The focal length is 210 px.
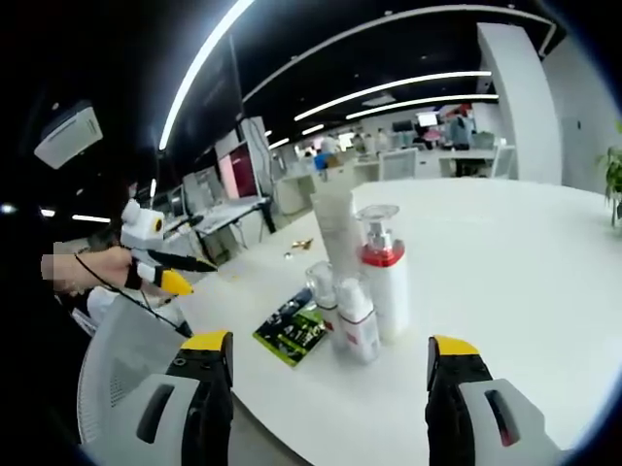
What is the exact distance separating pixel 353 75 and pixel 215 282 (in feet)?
14.654

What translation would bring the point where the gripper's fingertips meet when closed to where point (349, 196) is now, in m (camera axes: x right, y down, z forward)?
(0.013, -0.097, 0.062)

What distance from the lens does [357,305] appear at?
0.573 ft

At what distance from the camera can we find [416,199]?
27.78 inches

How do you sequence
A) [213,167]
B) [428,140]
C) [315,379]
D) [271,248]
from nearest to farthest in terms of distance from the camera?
1. [315,379]
2. [271,248]
3. [428,140]
4. [213,167]

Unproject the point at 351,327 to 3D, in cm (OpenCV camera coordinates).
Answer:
(2.7, 8.3, 18.4)

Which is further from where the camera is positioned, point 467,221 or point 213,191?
point 213,191

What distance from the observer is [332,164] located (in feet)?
9.858

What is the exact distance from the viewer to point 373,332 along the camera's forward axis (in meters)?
0.192

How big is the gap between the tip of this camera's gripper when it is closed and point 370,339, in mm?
88

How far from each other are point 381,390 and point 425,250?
0.988 ft

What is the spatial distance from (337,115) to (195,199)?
13.484 feet

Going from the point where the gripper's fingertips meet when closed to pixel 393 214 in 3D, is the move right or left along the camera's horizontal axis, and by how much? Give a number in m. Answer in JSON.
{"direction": "right", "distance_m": 0.050}

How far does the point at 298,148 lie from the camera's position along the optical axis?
5006 mm

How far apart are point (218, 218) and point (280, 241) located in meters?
0.290

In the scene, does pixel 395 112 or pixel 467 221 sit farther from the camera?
pixel 395 112

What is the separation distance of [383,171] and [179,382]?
194.6 centimetres

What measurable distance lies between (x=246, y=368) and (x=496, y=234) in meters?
0.559

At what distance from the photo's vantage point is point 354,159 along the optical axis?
2925 mm

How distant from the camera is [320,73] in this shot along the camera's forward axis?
2.945 m

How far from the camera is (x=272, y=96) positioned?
3557 mm

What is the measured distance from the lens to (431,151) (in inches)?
99.82

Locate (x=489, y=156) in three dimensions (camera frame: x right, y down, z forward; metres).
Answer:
(1.955, -0.996, 1.665)

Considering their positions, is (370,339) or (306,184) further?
(306,184)

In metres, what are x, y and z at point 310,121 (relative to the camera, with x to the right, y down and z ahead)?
(-0.337, -3.156, 4.752)

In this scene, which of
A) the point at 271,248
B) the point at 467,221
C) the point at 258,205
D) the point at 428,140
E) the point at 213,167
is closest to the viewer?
the point at 467,221

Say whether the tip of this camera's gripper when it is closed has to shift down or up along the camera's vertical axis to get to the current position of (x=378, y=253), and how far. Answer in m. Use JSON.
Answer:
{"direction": "up", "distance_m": 0.044}
